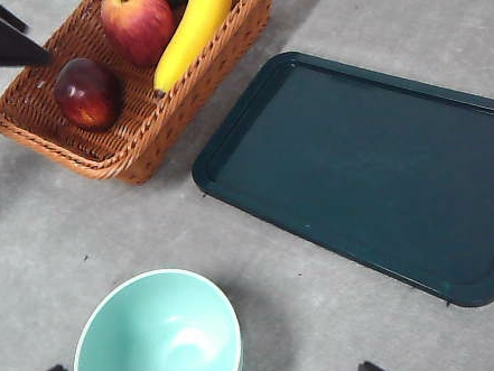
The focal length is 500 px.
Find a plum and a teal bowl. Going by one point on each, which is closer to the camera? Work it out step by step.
Plum: pixel (86, 92), depth ≈ 47.8 cm
Teal bowl: pixel (159, 356), depth ≈ 38.7 cm
Compare the depths: 38.7 < 47.8
Answer: teal bowl
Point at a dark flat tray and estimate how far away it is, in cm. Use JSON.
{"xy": [383, 170], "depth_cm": 39.7}
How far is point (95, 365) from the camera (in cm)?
35.4
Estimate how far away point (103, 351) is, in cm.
36.6
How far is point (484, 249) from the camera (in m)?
0.35
